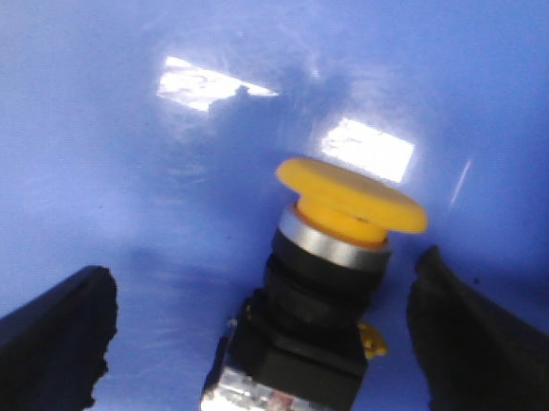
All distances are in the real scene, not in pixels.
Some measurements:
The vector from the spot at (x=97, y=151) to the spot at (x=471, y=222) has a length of 11 centimetres.
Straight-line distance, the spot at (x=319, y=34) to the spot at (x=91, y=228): 9 centimetres.
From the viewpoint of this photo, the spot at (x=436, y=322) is 11 centimetres away.
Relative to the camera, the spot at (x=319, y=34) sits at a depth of 13 centimetres.
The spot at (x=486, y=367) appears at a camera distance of 9 centimetres.
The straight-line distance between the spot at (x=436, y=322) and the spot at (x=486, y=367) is 2 centimetres.
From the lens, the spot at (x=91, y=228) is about 14 centimetres away.
